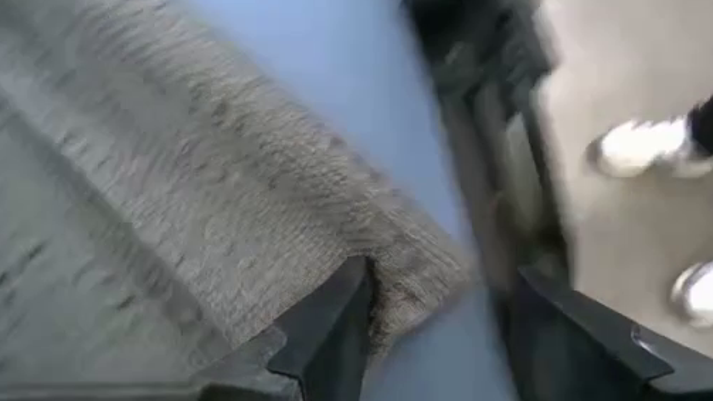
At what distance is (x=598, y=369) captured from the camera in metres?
0.065

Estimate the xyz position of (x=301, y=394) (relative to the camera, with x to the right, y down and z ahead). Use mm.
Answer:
(-7, 25, 60)

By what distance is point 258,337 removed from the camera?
0.072 m

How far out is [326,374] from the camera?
7.1cm

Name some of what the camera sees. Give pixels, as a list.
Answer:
- towel (414, 269)

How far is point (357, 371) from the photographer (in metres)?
0.093

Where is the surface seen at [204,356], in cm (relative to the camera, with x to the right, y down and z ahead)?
(-3.4, 3.5, 10.6)

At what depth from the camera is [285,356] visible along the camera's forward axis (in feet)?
0.215

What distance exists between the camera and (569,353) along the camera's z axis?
0.074m

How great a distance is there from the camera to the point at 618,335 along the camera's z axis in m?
0.067

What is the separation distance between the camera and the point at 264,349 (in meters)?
0.068
